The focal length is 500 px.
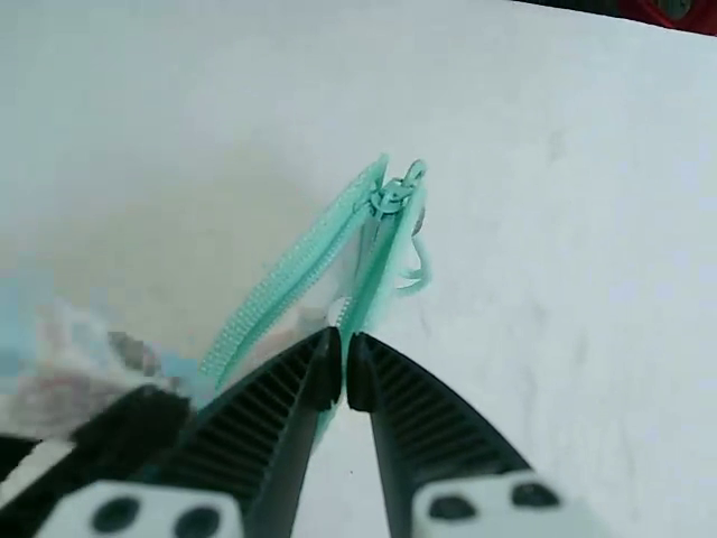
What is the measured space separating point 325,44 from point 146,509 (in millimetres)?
360

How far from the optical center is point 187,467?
0.085 m

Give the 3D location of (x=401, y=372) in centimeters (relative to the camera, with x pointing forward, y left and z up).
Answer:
(11.7, -0.7, -2.4)

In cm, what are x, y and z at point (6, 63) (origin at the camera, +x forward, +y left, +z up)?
(37.1, 26.9, 15.2)

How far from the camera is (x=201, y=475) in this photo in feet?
0.276

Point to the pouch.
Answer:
(299, 267)

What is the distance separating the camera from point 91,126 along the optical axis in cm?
35.3

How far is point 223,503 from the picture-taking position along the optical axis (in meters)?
0.075

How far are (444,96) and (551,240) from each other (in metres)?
0.129

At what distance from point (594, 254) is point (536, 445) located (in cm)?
13.4

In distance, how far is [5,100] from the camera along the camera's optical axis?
36.3 cm

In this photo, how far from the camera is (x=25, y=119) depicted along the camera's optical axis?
358mm

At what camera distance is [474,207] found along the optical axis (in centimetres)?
35.1

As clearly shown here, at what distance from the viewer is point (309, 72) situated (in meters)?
0.368

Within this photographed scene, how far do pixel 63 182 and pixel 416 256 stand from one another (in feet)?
0.804
